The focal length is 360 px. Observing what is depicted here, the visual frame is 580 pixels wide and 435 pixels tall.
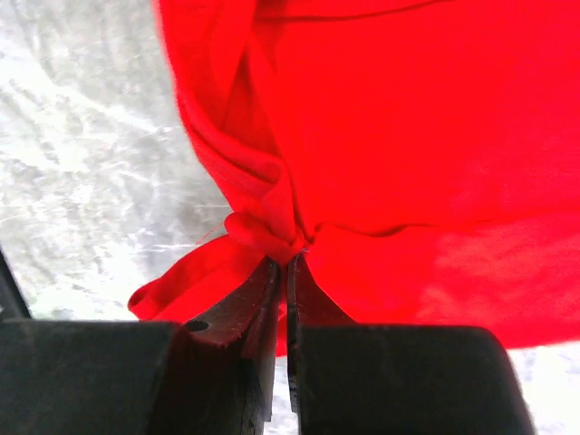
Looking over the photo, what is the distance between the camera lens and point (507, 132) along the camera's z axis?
5.95 inches

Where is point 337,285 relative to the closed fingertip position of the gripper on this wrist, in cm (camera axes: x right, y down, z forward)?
(2.6, 1.7, 3.3)

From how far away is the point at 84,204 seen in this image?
0.166 metres

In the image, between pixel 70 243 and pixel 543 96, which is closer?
pixel 543 96

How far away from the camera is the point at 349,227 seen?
6.79 inches

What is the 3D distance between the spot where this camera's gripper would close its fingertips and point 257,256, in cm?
1.3

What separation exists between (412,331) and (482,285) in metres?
0.184

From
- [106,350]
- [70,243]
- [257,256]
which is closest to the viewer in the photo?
[106,350]

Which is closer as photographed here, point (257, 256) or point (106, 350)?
point (106, 350)

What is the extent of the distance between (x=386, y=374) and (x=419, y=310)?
0.181 metres

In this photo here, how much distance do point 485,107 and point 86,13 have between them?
0.157 metres

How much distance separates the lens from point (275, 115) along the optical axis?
0.142m

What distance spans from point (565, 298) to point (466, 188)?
0.324 ft

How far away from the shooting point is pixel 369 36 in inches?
5.21

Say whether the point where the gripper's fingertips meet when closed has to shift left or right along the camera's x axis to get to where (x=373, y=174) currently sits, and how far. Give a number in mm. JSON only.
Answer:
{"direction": "right", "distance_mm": 40}

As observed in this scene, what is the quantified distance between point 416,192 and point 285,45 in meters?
0.085

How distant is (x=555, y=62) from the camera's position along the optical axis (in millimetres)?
137

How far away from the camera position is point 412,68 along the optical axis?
5.42 inches

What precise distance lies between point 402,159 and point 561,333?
0.506 feet

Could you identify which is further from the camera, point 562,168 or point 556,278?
point 556,278

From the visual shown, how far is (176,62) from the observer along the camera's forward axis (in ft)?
0.426

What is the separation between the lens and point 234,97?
0.139 m

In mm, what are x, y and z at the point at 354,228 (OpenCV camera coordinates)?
(28, 6, 173)

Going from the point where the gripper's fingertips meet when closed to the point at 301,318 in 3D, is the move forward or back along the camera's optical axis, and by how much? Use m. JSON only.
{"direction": "back", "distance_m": 0.069}

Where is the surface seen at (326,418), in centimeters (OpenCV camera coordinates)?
(0.2, 1.7, 2.9)

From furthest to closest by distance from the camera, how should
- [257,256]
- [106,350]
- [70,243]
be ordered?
[70,243]
[257,256]
[106,350]

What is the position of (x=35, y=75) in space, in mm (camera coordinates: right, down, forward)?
(-102, -55, 137)
